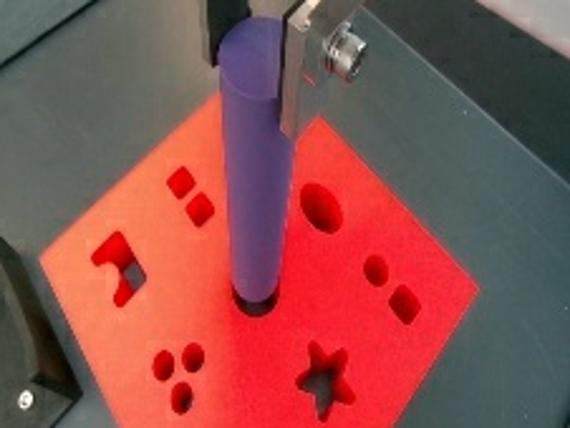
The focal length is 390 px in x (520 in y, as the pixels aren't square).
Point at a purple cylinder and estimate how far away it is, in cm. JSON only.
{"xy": [258, 152], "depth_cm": 15.7}
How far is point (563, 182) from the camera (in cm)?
36.3
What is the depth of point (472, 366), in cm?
30.1
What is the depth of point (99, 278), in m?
0.29
